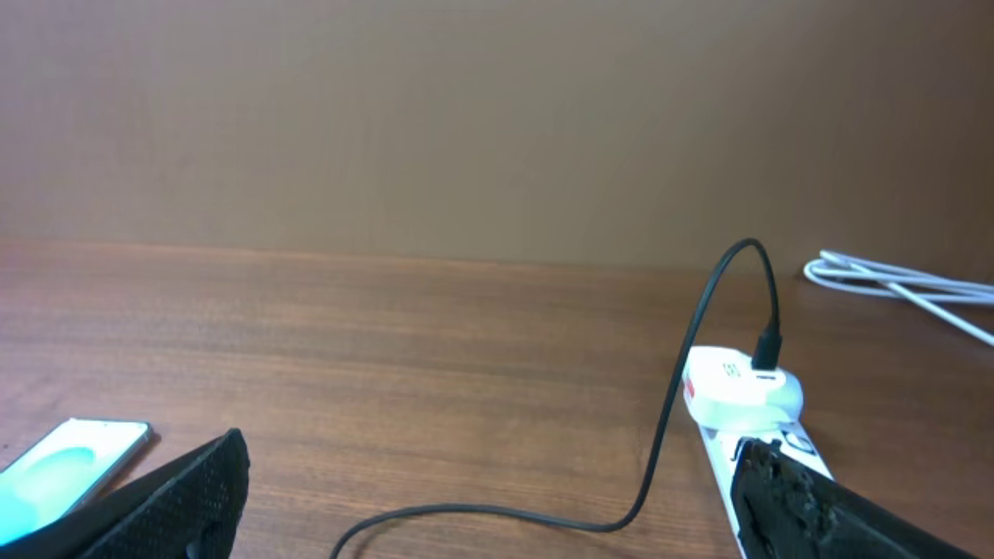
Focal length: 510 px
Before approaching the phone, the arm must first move twenty-eight centimetres left and seventeen centimetres down.
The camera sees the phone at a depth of thirty-two centimetres.
